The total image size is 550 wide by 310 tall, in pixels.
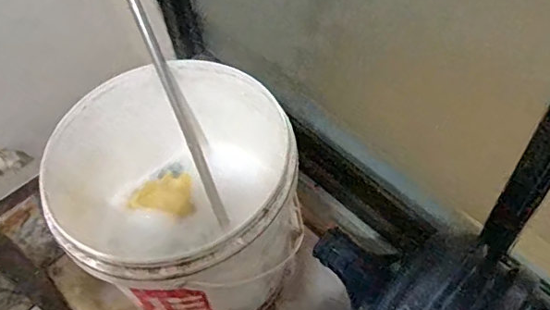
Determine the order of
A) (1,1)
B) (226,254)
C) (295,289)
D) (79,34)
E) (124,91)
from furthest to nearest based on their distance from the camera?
(79,34), (1,1), (295,289), (124,91), (226,254)

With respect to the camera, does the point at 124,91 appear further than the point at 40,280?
No

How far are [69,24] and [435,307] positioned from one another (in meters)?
1.095

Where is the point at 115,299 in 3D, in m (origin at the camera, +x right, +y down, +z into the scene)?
(-0.253, 0.228, 0.840)

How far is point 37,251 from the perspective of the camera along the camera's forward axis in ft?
4.403

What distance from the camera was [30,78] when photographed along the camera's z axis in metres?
1.264

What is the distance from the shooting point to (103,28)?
133.6 centimetres

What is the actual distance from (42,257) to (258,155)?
2.633ft

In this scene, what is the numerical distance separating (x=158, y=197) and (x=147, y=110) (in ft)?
0.459

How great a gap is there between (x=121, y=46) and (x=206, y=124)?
0.693 metres

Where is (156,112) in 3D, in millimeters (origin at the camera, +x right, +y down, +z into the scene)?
(-184, -67, 811)

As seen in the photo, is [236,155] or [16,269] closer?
[236,155]

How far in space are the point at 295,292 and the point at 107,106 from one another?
1.306 feet

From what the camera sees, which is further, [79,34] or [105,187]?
[79,34]

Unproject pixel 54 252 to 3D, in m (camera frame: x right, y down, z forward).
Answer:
(-0.580, 0.254, 1.394)

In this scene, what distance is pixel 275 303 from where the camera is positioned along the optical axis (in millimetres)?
823

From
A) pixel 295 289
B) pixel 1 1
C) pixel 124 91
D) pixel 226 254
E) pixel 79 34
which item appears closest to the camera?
pixel 226 254

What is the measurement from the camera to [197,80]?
0.764 metres

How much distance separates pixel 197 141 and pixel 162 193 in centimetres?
13.2

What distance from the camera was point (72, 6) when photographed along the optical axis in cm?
124.7

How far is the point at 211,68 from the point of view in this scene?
75.3 cm

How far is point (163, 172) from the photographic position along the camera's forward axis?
0.866 m

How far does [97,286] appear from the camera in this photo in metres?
0.847
